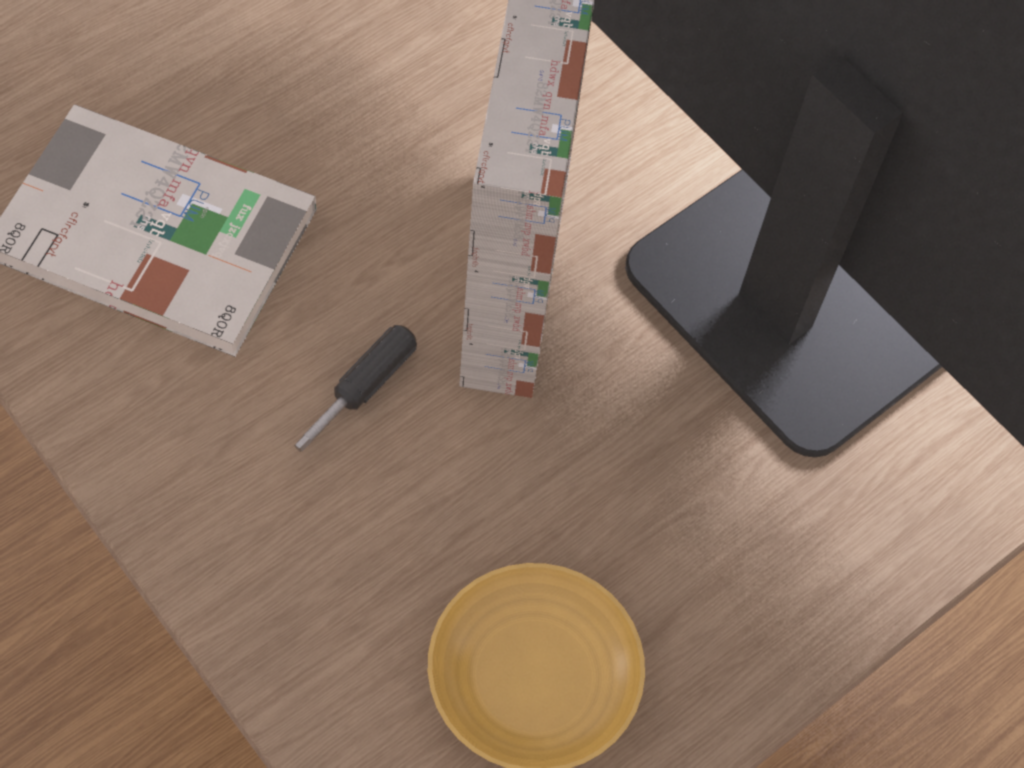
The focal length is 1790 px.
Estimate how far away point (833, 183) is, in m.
1.16
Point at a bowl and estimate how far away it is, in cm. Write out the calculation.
Position in the image: (536, 667)
Endpoints: (428, 665), (644, 665)
Span in the image = 644 − 428 = 216 px
Actual span ≈ 14.4 cm
Depth = focal length × actual span / span in the image = 1790 × 14.4 / 216 = 119.3 cm
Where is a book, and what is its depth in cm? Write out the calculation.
Position in the image: (153, 229)
Endpoints: (26, 178), (278, 277)
Span in the image = √((278 − 26)² + (277 − 178)²) = 271 px
Actual span ≈ 20.6 cm
Depth = focal length × actual span / span in the image = 1790 × 20.6 / 271 = 136.1 cm
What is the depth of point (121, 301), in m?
1.31
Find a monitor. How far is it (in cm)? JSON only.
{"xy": [851, 186], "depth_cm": 114.1}
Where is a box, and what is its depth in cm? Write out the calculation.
Position in the image: (521, 191)
Endpoints: (473, 184), (563, 199)
Span in the image = √((563 − 473)² + (199 − 184)²) = 91 px
Actual span ≈ 5.5 cm
Depth = focal length × actual span / span in the image = 1790 × 5.5 / 91 = 108.2 cm
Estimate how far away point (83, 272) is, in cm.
131.0
